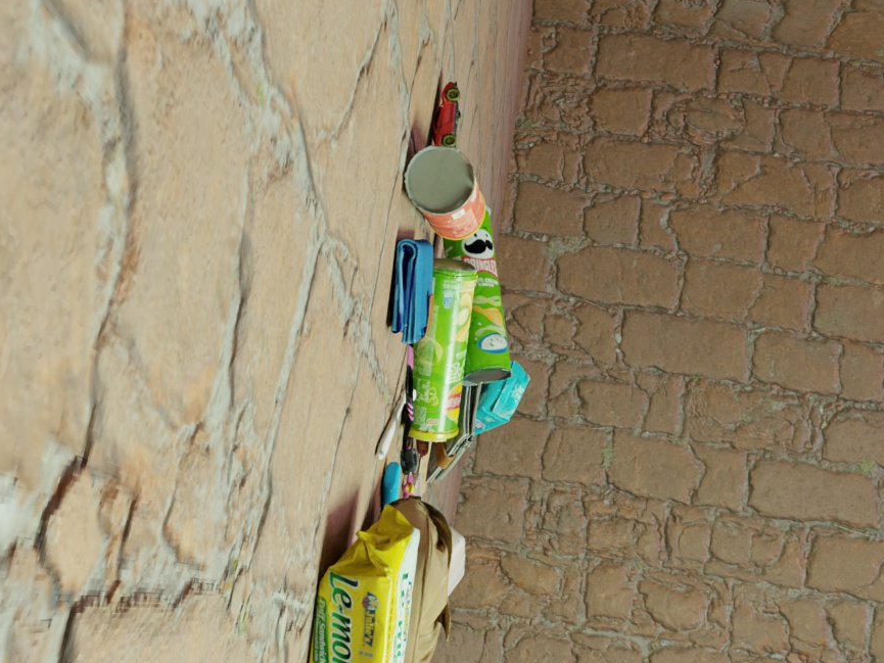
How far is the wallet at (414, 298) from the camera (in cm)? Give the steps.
Edge pixels: (415, 239), (409, 345)
Physical span across the view ≈ 11.1 cm
Apparent span = √((415 − 409)² + (345 − 239)²) = 106 px
Focal length ≈ 940 px
Depth = focal length × physical span ÷ apparent span = 940 × 11.1 ÷ 106 = 98.4 cm
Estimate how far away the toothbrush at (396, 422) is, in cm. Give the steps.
Edge pixels: (409, 401), (376, 458)
Physical span across the view ≈ 7.4 cm
Apparent span = √((409 − 376)² + (458 − 401)²) = 66 px
Depth = focal length × physical span ÷ apparent span = 940 × 7.4 ÷ 66 = 105.4 cm
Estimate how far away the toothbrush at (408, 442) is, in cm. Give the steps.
Edge pixels: (409, 345), (408, 474)
Physical span across the view ≈ 14.7 cm
Apparent span = √((409 − 408)² + (474 − 345)²) = 129 px
Depth = focal length × physical span ÷ apparent span = 940 × 14.7 ÷ 129 = 107.1 cm
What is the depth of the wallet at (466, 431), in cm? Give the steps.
Edge pixels: (481, 385), (430, 482)
Physical span across the view ≈ 14.6 cm
Apparent span = √((481 − 430)² + (482 − 385)²) = 110 px
Depth = focal length × physical span ÷ apparent span = 940 × 14.6 ÷ 110 = 124.8 cm
